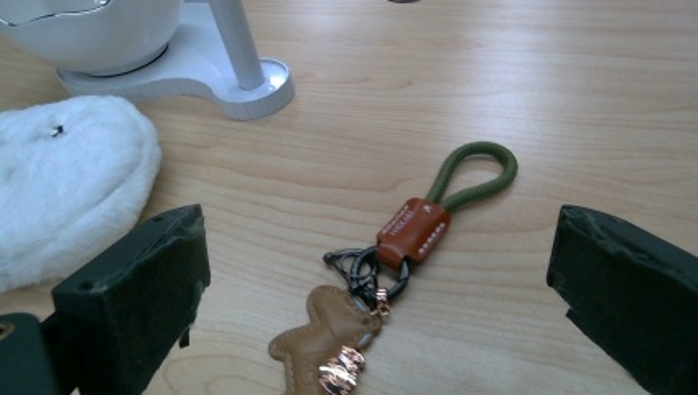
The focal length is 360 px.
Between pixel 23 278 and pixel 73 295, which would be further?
pixel 23 278

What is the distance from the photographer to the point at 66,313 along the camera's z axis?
0.183ft

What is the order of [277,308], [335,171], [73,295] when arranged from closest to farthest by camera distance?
[73,295], [277,308], [335,171]

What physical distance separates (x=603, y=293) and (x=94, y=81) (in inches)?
14.06

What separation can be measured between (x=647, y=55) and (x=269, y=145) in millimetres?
280

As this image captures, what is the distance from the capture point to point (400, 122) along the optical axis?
0.779 feet

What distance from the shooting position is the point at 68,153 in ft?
0.602

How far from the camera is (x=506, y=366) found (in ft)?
0.454

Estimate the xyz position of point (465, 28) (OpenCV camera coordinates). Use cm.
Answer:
(10.3, -14.8, 30.9)

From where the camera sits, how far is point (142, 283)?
2.52 inches

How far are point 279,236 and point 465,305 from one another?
0.318ft

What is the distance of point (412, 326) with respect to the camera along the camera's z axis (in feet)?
0.496

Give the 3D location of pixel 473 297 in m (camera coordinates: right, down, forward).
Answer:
(0.056, 0.044, 0.157)

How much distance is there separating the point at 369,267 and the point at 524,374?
0.246ft

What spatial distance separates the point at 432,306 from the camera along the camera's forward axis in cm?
15.6

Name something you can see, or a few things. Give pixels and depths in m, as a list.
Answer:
- white fluffy pouch (66, 185): 0.172 m
- white stand (176, 56): 0.302 m
- keychain (395, 262): 0.159 m

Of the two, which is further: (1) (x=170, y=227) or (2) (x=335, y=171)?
(2) (x=335, y=171)

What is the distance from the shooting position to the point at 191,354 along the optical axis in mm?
152
